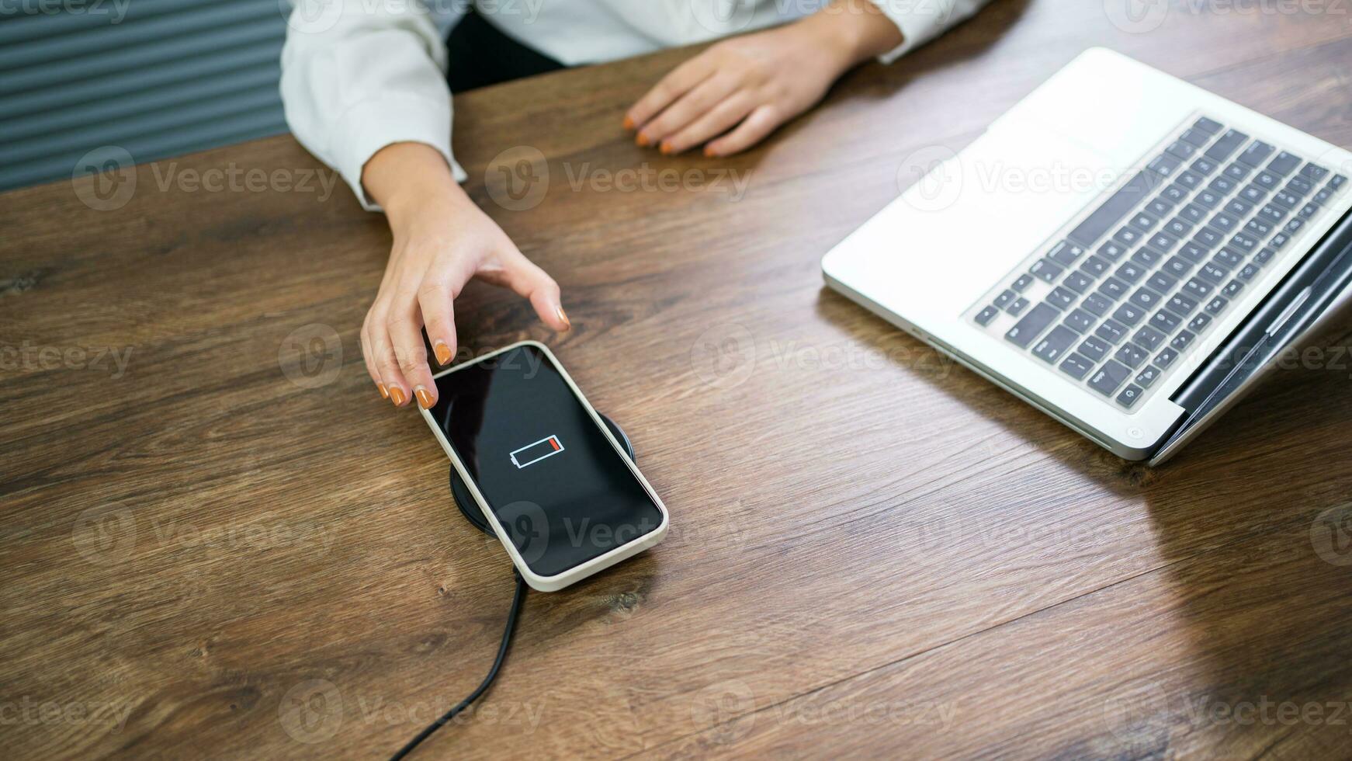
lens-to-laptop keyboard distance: 0.669 m
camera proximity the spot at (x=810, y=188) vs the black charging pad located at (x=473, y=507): the black charging pad located at (x=473, y=507)
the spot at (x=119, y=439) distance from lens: 0.656 m
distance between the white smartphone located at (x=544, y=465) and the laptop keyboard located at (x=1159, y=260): 0.373 m
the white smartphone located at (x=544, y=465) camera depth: 0.610 m
